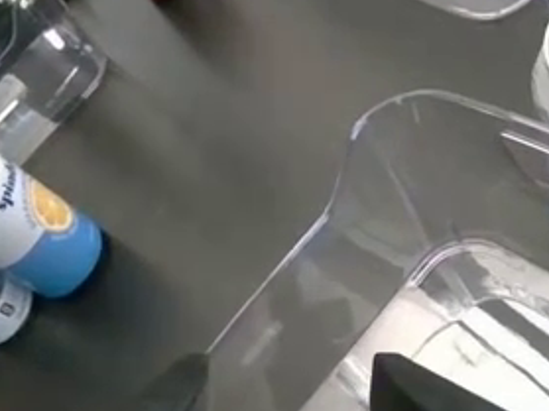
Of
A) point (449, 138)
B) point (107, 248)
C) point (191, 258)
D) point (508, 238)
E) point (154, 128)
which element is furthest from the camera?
point (154, 128)

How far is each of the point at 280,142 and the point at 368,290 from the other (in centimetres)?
13.3

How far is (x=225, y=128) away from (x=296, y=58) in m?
0.072

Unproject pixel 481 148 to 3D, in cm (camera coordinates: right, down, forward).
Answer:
(8.5, -2.3, 27.2)

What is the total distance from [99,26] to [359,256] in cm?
42.5

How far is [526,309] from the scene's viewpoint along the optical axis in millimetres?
308

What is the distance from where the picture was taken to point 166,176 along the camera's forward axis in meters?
0.472

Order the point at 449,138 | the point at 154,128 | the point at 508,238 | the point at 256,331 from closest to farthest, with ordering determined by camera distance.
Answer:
the point at 449,138
the point at 508,238
the point at 256,331
the point at 154,128

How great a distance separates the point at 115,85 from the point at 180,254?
212 millimetres

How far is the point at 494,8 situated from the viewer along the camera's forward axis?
41.3 cm

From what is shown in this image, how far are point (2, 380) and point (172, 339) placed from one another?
0.487 ft

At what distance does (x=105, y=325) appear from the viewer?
42.3 centimetres

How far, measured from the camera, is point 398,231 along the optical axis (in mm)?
336

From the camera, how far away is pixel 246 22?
523 millimetres

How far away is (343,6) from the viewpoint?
1.569 feet

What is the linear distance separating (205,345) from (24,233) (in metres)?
0.136

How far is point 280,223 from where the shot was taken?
40.1 cm

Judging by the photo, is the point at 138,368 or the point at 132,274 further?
the point at 132,274

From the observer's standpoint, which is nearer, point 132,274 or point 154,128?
point 132,274

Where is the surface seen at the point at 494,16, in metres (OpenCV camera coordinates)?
(0.133, -0.114, 0.409)

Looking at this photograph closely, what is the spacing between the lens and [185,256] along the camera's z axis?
42.3 cm

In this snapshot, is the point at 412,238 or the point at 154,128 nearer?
the point at 412,238

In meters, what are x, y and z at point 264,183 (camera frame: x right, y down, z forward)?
(-0.007, -0.013, 0.425)
